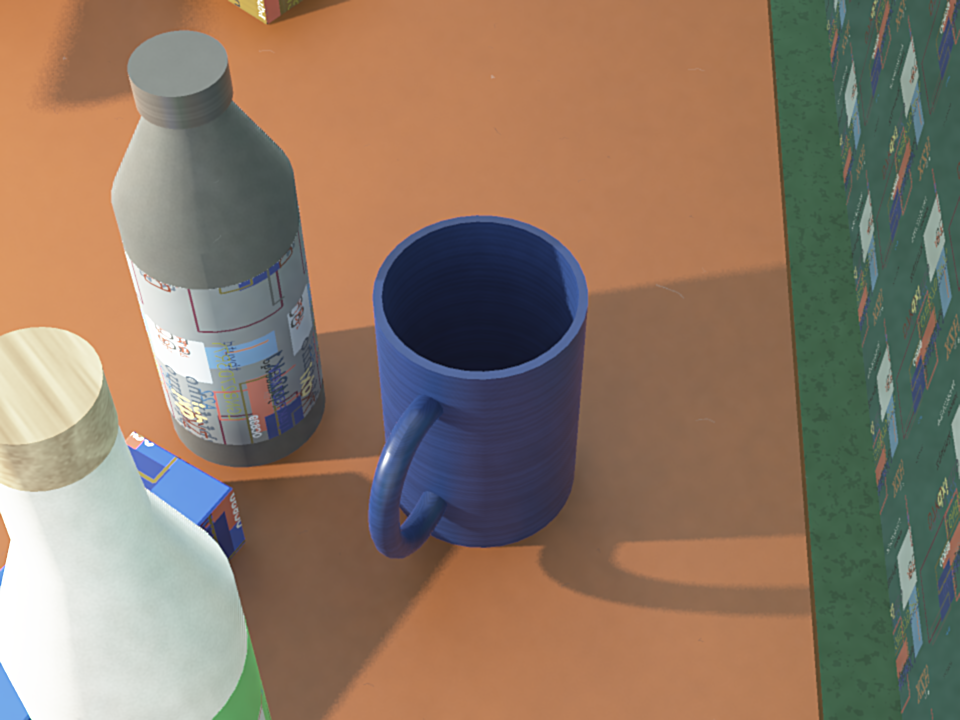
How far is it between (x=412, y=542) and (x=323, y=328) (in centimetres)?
13.2

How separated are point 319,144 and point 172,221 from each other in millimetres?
214

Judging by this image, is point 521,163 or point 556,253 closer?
point 556,253

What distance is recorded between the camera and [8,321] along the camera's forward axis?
2.034 ft

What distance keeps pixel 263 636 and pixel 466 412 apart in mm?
115

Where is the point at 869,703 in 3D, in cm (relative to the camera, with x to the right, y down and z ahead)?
(34.7, 30.6, 135.7)

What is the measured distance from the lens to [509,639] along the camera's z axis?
1.739 feet

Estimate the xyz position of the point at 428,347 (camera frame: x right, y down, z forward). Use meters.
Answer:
(-0.019, -0.005, 0.558)

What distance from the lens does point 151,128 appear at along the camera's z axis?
0.47m

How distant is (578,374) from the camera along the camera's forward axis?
50.9 cm

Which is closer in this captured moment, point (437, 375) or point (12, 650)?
point (12, 650)

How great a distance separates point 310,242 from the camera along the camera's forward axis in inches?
25.43

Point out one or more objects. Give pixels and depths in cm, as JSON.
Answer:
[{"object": "mug", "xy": [473, 420], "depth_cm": 49.1}]

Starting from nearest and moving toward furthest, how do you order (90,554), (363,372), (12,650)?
(90,554), (12,650), (363,372)

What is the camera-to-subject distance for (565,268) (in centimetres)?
50.8

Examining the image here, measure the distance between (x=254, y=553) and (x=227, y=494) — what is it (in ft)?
0.12

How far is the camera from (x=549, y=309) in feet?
1.75

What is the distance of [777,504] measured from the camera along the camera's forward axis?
56.4cm
